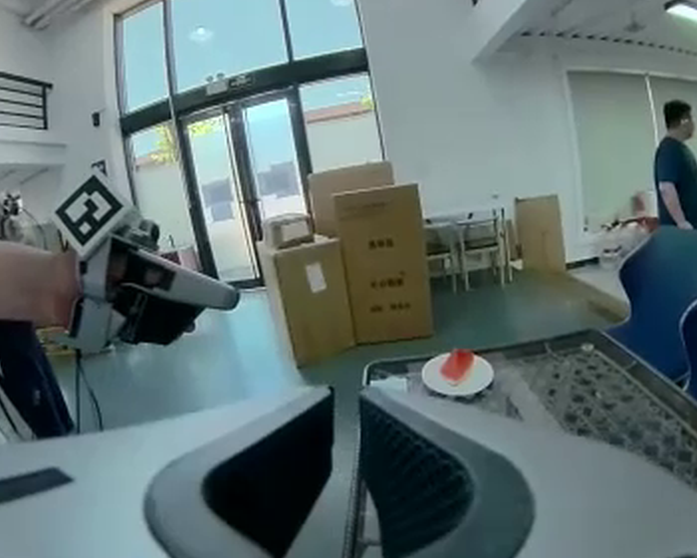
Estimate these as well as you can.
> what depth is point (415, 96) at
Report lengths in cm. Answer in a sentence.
From the viewpoint of this photo, point (415, 96) is 302.3 cm away.
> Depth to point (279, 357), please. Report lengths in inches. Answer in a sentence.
The distance from the camera to point (279, 357) is 88.1 in.
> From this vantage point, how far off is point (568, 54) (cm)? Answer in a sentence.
The distance from the camera to point (568, 54) is 260.8 cm.
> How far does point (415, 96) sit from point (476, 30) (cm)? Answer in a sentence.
The Euclidean distance from point (476, 30) to point (415, 96) measures 100.8 cm.
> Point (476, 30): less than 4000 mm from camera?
yes
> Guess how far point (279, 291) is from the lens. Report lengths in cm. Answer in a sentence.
The range from the camera to point (279, 291) is 188.9 cm.
